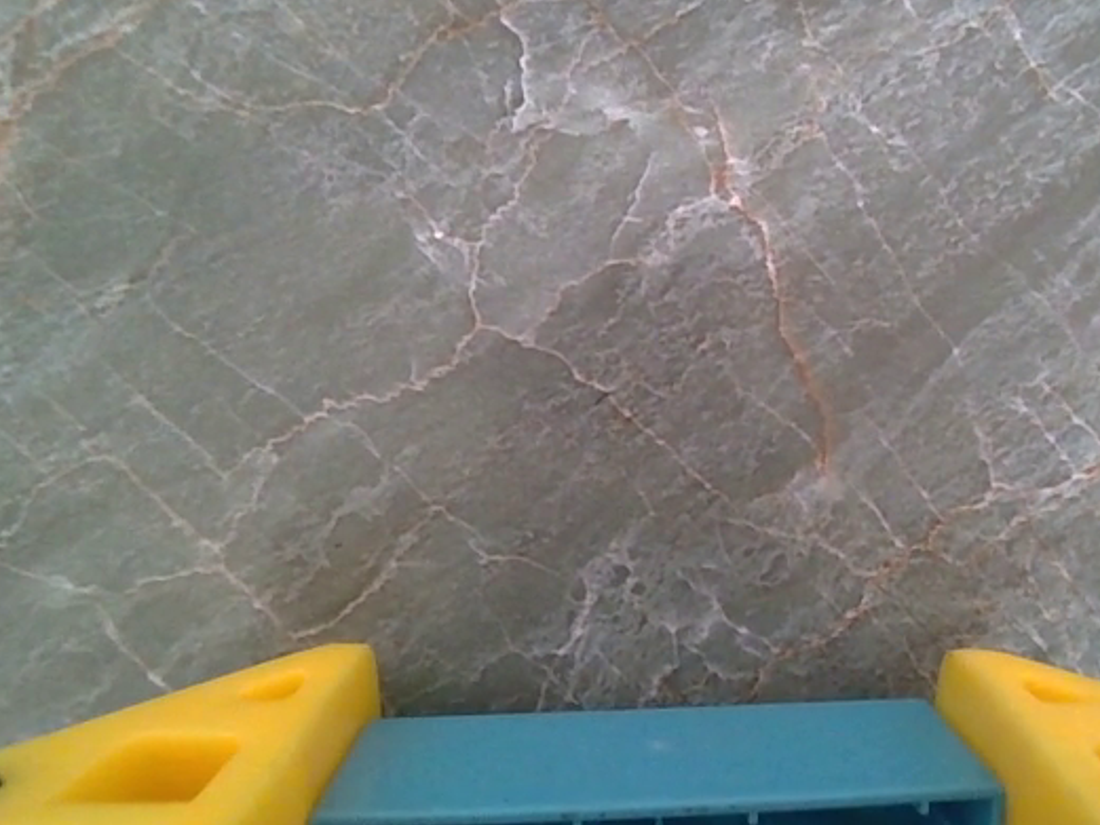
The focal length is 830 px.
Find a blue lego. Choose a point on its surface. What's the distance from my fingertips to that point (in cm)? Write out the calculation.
Where the fingertips would meet: pixel (658, 691), depth ~ 9.4 cm
Blue lego: pixel (824, 794), depth ~ 7.4 cm
Forward = object depth - fingertip depth = 7.4 - 9.4 = -2.0 cm
Right of the fingertips ~ 1.5 cm
Down from the fingertips ~ 0.2 cm
Distance = sqrt(forward**2 + right**2 + down**2) = sqrt((-2.0)**2 + 1.5**2 + 0.2**2) = 2.5 cm
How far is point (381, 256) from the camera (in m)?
0.09
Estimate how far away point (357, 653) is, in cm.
9.0
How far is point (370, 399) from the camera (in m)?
0.09
